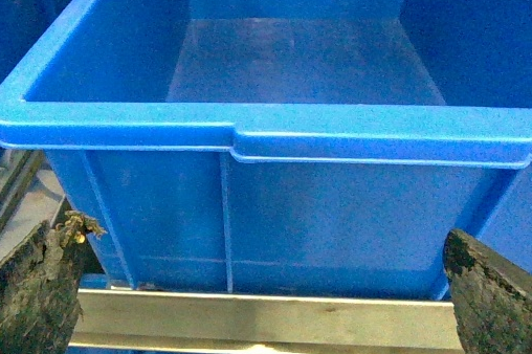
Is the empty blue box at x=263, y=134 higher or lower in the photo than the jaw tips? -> higher
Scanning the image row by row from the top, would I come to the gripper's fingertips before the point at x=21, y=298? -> yes
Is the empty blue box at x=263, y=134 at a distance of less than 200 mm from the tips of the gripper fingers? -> yes
